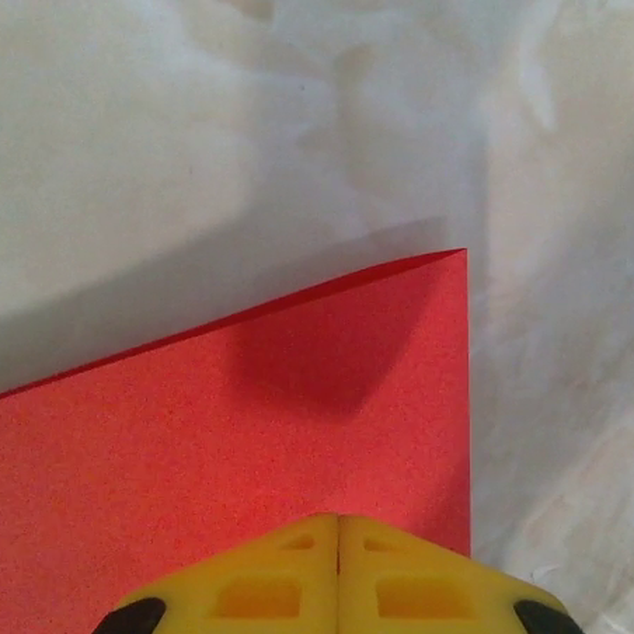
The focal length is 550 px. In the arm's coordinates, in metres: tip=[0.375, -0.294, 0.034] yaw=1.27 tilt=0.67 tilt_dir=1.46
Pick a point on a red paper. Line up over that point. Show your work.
Red paper: pixel (55, 494)
Spot straight below the gripper: (301, 509)
Offset right in the picture ≈ -0.039 m
Offset up in the picture ≈ 0.018 m
Picture right, in the arm's axes = (cos(yaw), sin(yaw)) = (cos(1.27), sin(1.27)) = (0.296, 0.955)
Picture up, in the arm's axes = (-sin(yaw), cos(yaw)) = (-0.955, 0.296)
Move = offset right × picture right + offset up × picture up = -0.039 × (0.296, 0.955) + 0.018 × (-0.955, 0.296) = (-0.029, -0.032) m
New position = tip + move = (0.375, -0.294) + (-0.029, -0.032) = (0.346, -0.326) m
Length of the move = √((-0.029)² + (-0.032)²) = 0.043 m
Lined up to begin with (within 0.02 m)? 0.043 ≥ 0.02, so no
